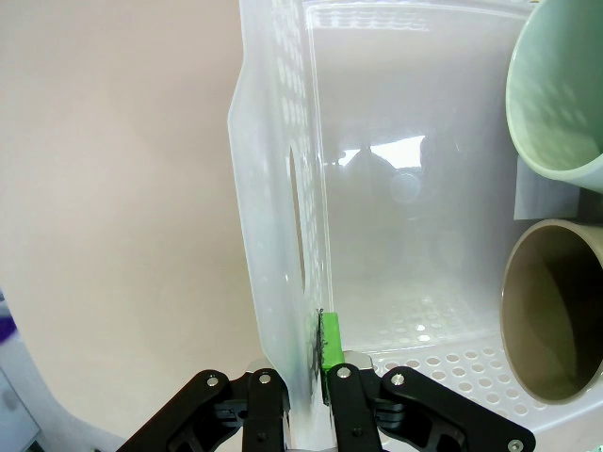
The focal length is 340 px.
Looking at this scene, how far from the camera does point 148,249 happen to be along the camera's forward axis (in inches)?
9.10

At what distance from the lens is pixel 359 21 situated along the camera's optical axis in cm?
15.5

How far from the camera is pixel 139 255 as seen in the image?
235 mm

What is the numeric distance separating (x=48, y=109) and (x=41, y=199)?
0.080 meters

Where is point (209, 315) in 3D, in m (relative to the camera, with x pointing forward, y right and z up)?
(0.239, -0.067, -0.062)

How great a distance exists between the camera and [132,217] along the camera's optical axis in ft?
0.738

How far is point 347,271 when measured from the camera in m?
0.201

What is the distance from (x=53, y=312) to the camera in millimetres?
284

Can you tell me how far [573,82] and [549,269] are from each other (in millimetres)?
109

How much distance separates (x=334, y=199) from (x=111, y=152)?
159mm

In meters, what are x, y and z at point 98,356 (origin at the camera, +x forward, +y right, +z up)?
(0.288, -0.206, -0.127)

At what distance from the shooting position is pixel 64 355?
0.306 meters

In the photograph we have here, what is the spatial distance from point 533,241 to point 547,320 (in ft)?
0.160

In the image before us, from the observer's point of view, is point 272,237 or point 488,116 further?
point 488,116

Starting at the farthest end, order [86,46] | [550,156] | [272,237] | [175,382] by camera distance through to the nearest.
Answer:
[175,382]
[86,46]
[550,156]
[272,237]

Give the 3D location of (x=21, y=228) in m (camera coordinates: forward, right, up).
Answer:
(0.256, -0.276, 0.003)

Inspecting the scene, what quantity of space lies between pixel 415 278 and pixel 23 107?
0.341 m

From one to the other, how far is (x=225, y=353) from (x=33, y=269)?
0.730ft

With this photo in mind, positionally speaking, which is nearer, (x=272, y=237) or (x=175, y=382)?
(x=272, y=237)

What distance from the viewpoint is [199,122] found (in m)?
0.193

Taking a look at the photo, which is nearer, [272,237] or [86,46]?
[272,237]

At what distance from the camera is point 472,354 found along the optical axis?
0.197 metres

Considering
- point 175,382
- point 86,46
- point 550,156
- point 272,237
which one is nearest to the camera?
point 272,237
